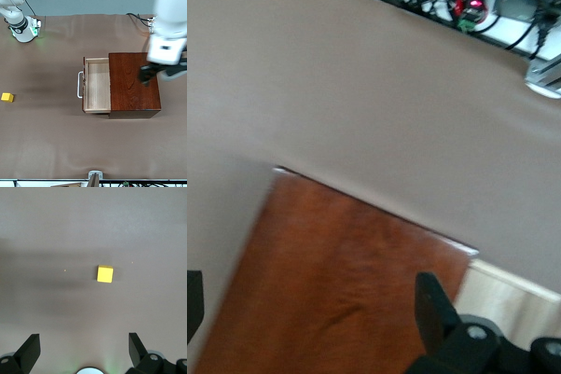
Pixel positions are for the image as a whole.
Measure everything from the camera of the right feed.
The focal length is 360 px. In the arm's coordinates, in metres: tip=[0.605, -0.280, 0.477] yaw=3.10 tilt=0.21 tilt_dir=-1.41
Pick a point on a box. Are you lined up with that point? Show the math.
Box: at (348, 281)
Where the gripper would land: (333, 232)
Error right in the picture ≈ 0.016 m
Error up in the picture ≈ -0.056 m
Picture right, in the arm's axes = (cos(yaw), sin(yaw)) = (cos(3.10), sin(3.10)) = (-0.999, 0.042)
Picture up, in the arm's axes = (-sin(yaw), cos(yaw)) = (-0.042, -0.999)
Move = error right × picture right + error up × picture up = 0.016 × (-0.999, 0.042) + (-0.056) × (-0.042, -0.999) = (-0.014, 0.057) m
Target = tip + move = (0.605, -0.280) + (-0.014, 0.057) = (0.591, -0.223) m
Distance to move = √((-0.014)² + 0.057²) = 0.059 m
Lined up (within 0.02 m)? 0.059 ≥ 0.02, so no
